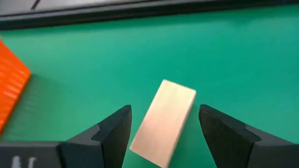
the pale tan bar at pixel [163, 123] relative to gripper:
Left: 0.001 metres; down: 0.007 metres; back: 0.007 metres.
